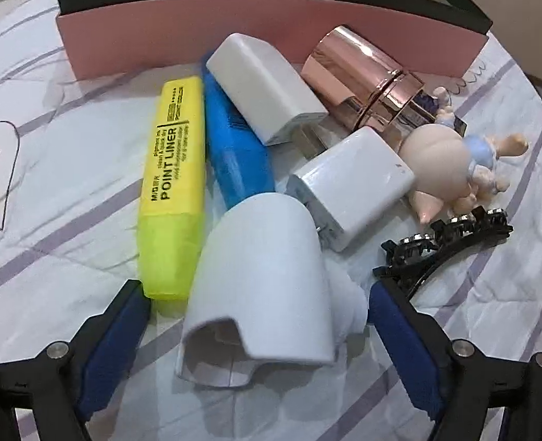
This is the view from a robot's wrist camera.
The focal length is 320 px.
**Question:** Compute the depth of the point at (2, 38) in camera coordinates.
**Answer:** Roughly 6.0 in.

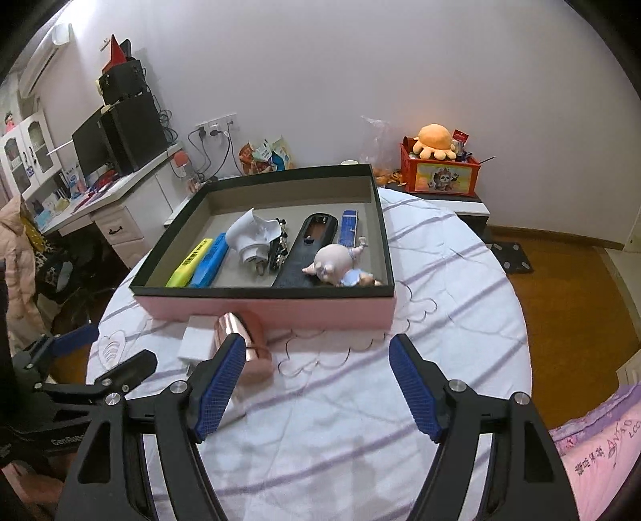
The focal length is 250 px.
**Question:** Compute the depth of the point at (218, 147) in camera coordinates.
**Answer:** Roughly 43.1 in.

